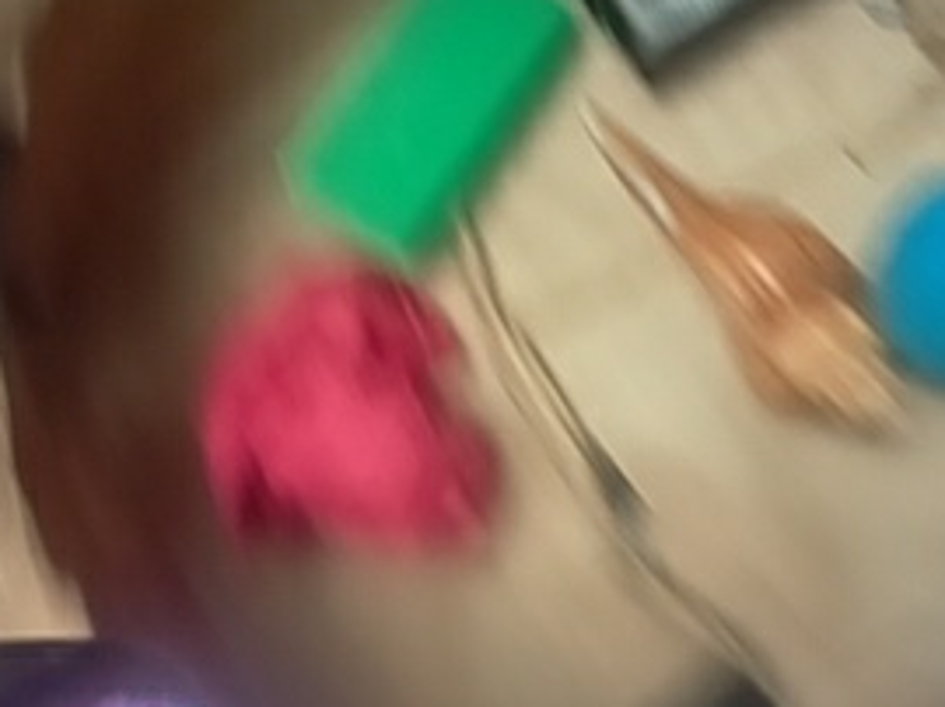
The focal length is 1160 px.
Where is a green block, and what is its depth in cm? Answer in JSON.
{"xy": [425, 89], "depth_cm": 23.2}
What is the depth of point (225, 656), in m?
0.235
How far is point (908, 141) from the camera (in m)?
0.233
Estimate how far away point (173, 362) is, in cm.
24.7
